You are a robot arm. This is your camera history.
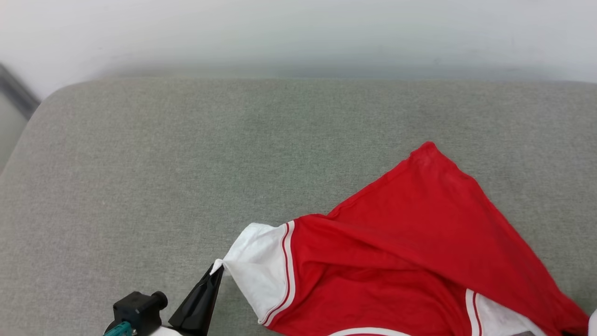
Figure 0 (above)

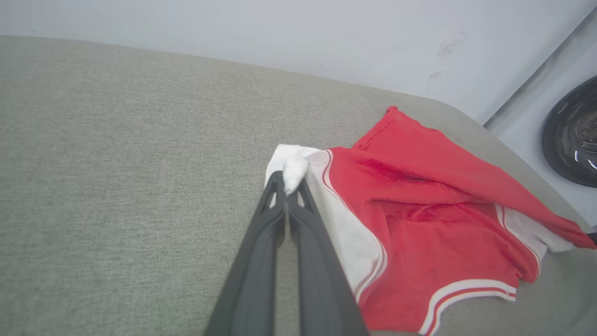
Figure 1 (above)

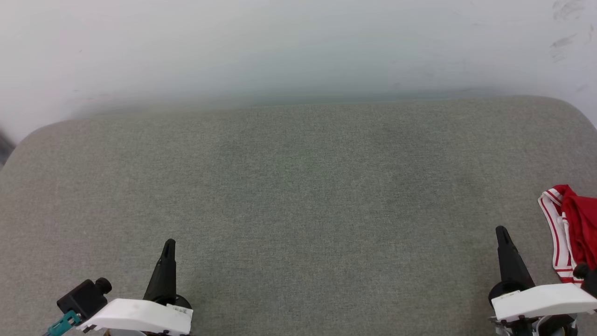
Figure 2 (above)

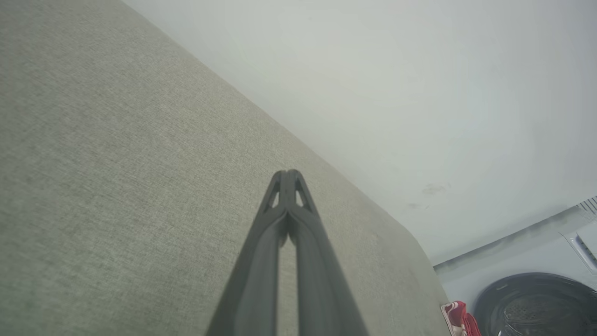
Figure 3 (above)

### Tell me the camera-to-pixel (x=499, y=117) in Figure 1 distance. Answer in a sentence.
The range from the camera to pixel (x=499, y=117) in Figure 1 is 1070 mm.

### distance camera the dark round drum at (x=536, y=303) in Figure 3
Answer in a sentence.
Along the camera's viewing axis, the dark round drum at (x=536, y=303) in Figure 3 is 895 mm out.

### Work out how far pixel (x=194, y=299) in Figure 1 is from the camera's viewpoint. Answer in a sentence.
Looking through the camera, pixel (x=194, y=299) in Figure 1 is about 147 mm away.

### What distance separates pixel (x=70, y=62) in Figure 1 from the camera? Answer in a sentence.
The camera is separated from pixel (x=70, y=62) in Figure 1 by 281 mm.

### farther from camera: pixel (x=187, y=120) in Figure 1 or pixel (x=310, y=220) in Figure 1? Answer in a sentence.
Of pixel (x=187, y=120) in Figure 1 and pixel (x=310, y=220) in Figure 1, the camera is farther from pixel (x=187, y=120) in Figure 1.

